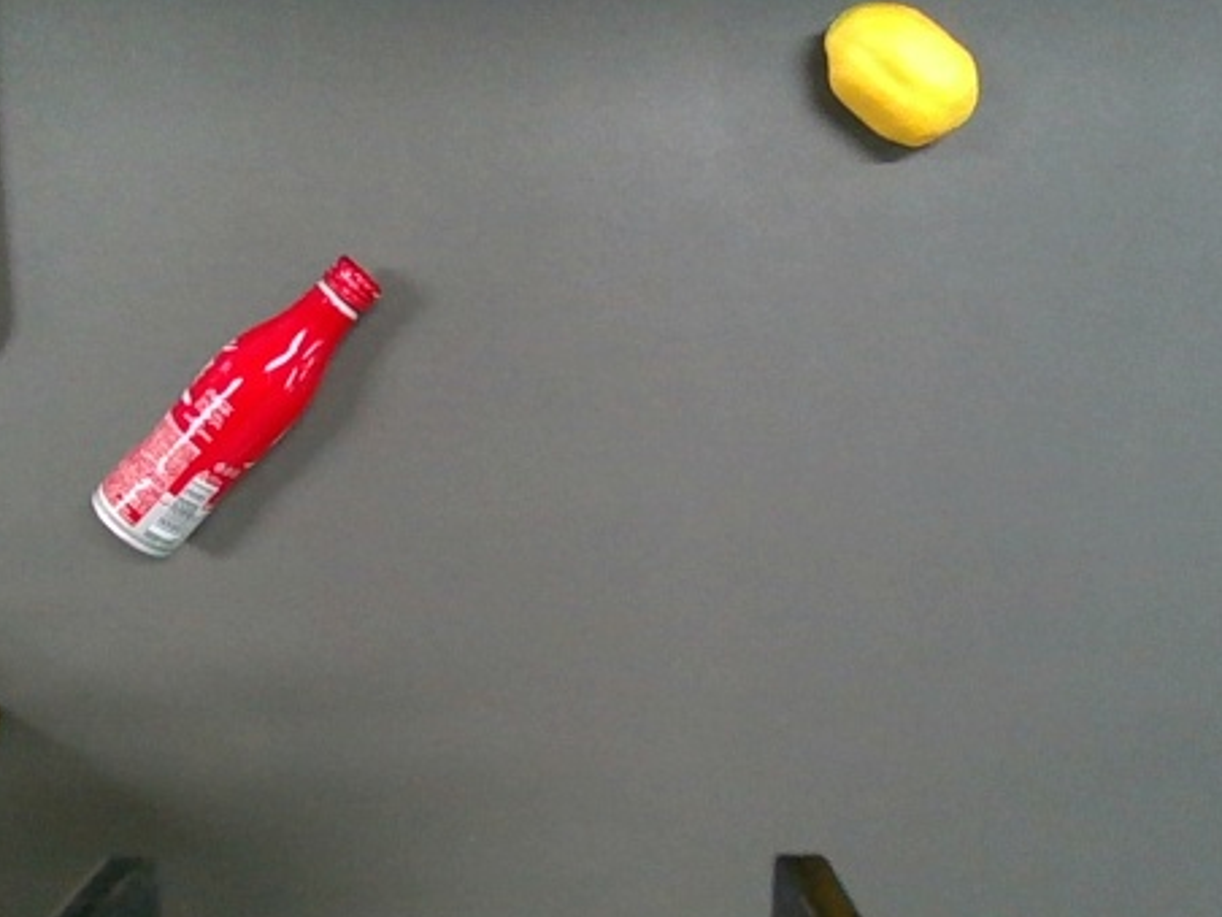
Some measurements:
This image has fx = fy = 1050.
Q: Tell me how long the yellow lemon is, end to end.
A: 7.9 centimetres.
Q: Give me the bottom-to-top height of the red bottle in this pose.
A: 6.4 centimetres.
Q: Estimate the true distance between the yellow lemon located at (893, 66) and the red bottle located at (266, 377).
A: 34.3 centimetres.
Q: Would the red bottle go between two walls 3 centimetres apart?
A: Nope.
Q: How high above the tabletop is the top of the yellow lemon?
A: 5.3 centimetres.
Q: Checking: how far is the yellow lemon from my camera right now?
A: 50.4 centimetres.
